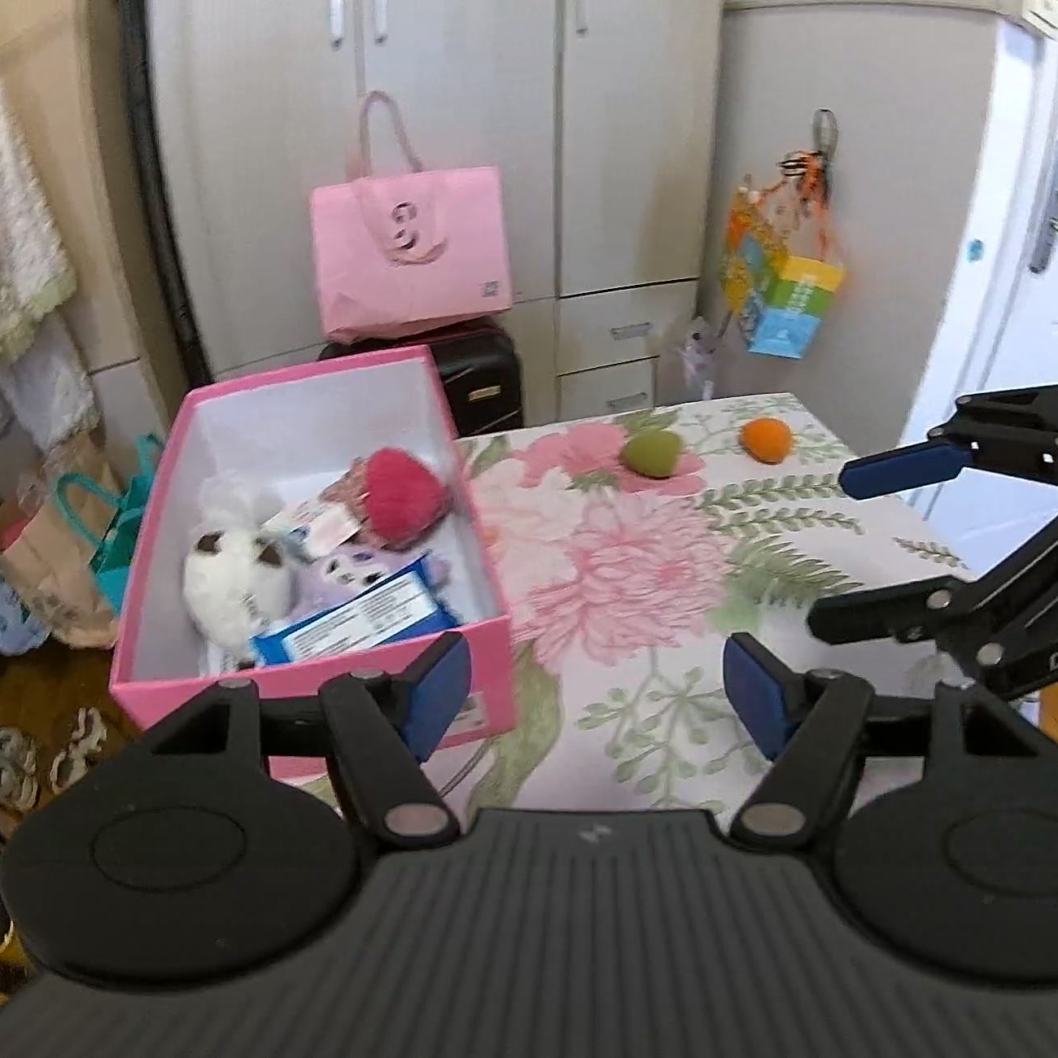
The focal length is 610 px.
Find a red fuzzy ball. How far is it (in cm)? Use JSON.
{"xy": [404, 497], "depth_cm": 40.1}
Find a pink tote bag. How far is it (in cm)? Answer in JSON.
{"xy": [409, 251], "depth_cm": 88.0}
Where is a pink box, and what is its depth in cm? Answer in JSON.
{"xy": [291, 427], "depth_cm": 45.3}
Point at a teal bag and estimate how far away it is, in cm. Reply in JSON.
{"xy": [111, 563], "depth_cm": 79.8}
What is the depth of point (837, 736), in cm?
7.8
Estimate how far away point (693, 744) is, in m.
0.33
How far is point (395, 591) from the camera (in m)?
0.35
